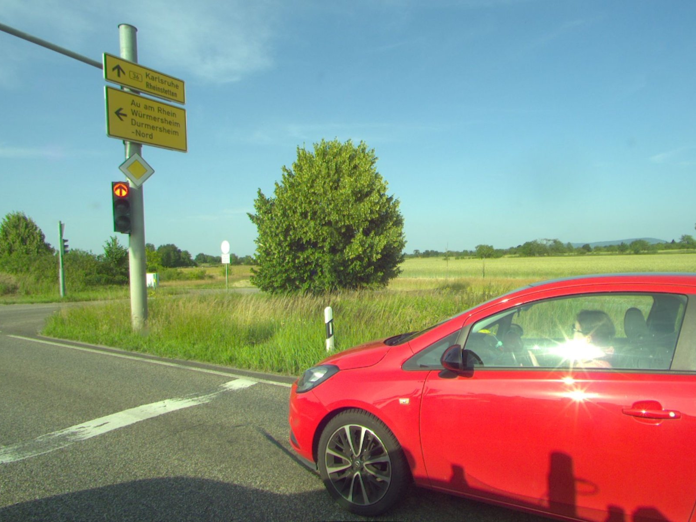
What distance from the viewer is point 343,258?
17.3m

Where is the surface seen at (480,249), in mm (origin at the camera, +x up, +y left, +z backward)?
(1041, -12485, -39896)

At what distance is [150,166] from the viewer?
34.8 feet

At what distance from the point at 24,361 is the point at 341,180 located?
13.0 meters

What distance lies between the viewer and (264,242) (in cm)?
1754

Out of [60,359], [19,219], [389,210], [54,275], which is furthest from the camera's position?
[19,219]

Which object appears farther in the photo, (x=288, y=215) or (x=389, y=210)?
(x=389, y=210)

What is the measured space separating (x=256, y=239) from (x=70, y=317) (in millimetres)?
8344

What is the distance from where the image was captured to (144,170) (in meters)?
10.5

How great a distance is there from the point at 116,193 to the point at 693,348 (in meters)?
10.8

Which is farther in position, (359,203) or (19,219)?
(19,219)

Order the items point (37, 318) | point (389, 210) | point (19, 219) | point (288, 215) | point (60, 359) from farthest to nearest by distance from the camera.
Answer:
1. point (19, 219)
2. point (389, 210)
3. point (288, 215)
4. point (37, 318)
5. point (60, 359)

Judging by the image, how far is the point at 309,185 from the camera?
17621 millimetres

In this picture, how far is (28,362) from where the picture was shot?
7353 mm

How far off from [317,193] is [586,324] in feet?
51.5

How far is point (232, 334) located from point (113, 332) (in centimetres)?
348

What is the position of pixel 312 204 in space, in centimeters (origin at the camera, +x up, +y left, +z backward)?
(226, 147, -1787)

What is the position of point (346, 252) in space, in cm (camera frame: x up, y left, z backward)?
(35, 6, -1709)

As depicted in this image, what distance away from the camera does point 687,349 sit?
2.85 m

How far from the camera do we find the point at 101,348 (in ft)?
28.7

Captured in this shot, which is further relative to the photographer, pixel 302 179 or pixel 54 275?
pixel 54 275

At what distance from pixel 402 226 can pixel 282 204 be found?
5.57 metres

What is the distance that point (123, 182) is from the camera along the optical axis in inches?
393
